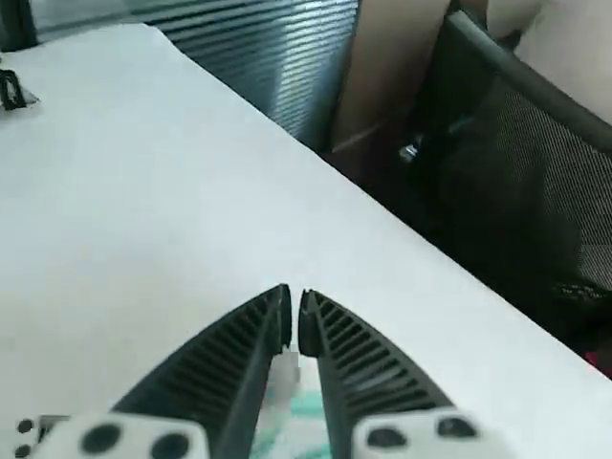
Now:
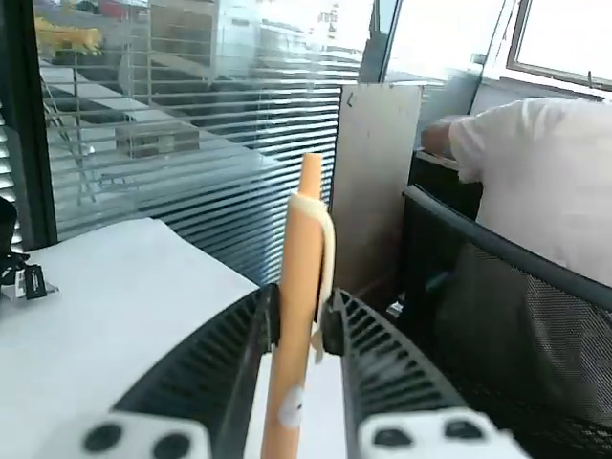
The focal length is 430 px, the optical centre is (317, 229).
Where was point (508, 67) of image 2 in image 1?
out of view
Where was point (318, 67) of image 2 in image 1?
out of view
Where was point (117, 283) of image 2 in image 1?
[107, 97]
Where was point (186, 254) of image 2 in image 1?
[183, 71]
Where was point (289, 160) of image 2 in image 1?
out of view
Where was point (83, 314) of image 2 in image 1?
[73, 128]
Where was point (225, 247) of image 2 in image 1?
[229, 66]
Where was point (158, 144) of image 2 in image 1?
out of view
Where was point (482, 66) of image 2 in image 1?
out of view
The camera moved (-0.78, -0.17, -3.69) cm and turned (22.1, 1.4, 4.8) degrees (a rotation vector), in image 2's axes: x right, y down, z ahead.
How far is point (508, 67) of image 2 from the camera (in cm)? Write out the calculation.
In image 1: out of view, so can't triangulate
Estimated depth ≈ 178.1 cm
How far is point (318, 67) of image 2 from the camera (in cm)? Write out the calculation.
In image 1: out of view, so can't triangulate
Estimated depth ≈ 101.9 cm
